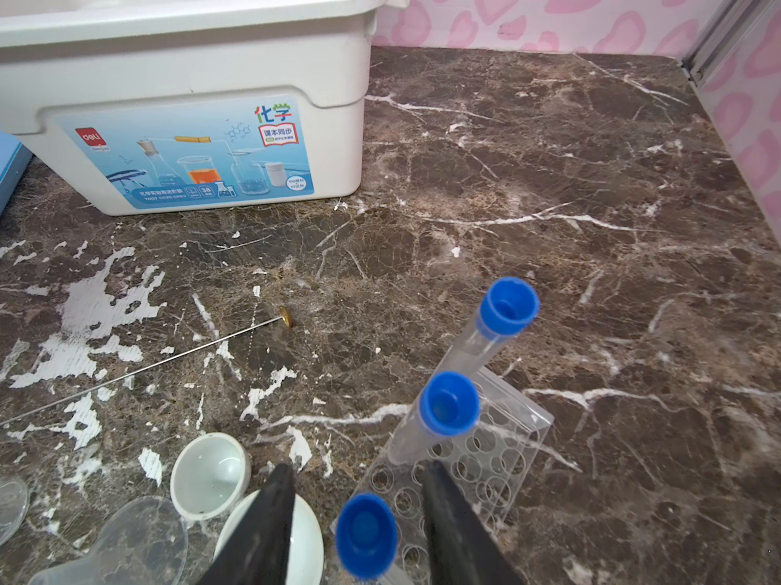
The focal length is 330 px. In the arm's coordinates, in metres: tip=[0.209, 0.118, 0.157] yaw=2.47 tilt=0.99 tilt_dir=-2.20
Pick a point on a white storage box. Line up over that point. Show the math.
White storage box: pixel (194, 66)
Going straight down, the gripper lands at: (366, 489)
Offset right in the picture ≈ -0.104 m
Offset up in the picture ≈ 0.225 m
Picture right, in the arm's axes = (cos(yaw), sin(yaw)) = (cos(2.47), sin(2.47)) = (-0.783, 0.622)
Picture up, in the arm's axes = (-sin(yaw), cos(yaw)) = (-0.622, -0.783)
Move = offset right · picture right + offset up · picture up = -0.104 · (-0.783, 0.622) + 0.225 · (-0.622, -0.783) = (-0.059, -0.241) m
Goal = tip + move = (0.209, 0.118) + (-0.059, -0.241) = (0.150, -0.123) m
Distance to move = √((-0.059)² + (-0.241)²) = 0.248 m
Lined up before moving (within 0.02 m)? 0.248 ≥ 0.02, so no
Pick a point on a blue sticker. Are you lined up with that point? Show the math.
Blue sticker: pixel (189, 151)
Going straight down, the gripper lands at: (366, 489)
Offset right in the picture ≈ -0.140 m
Offset up in the picture ≈ 0.231 m
Picture right, in the arm's axes = (cos(yaw), sin(yaw)) = (cos(2.47), sin(2.47)) = (-0.783, 0.622)
Picture up, in the arm's axes = (-sin(yaw), cos(yaw)) = (-0.622, -0.783)
Move = offset right · picture right + offset up · picture up = -0.140 · (-0.783, 0.622) + 0.231 · (-0.622, -0.783) = (-0.034, -0.268) m
Goal = tip + move = (0.209, 0.118) + (-0.034, -0.268) = (0.175, -0.150) m
Distance to move = √((-0.034)² + (-0.268)²) = 0.270 m
Lined up (within 0.02 m)? 0.270 ≥ 0.02, so no
